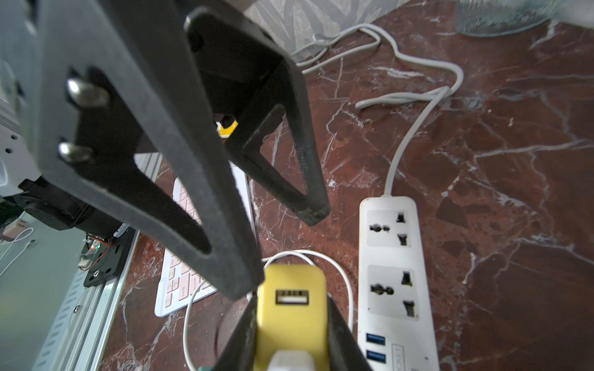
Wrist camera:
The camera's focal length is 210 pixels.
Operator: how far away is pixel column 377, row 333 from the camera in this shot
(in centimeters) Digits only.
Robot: 14.9
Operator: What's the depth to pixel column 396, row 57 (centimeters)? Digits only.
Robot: 37.4
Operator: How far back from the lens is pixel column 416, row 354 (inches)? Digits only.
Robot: 5.3
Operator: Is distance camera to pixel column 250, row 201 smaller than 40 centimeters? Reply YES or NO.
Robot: YES
